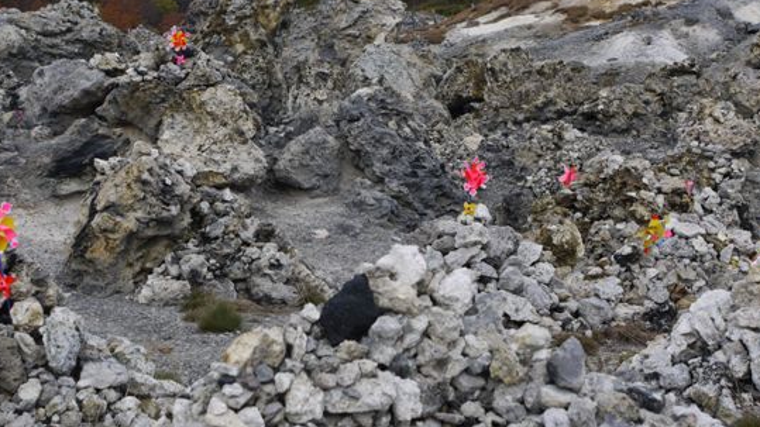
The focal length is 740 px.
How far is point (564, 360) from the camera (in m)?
4.645
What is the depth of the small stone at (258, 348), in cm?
440.6
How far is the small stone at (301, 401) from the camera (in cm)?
423.4
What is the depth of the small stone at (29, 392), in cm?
589.8
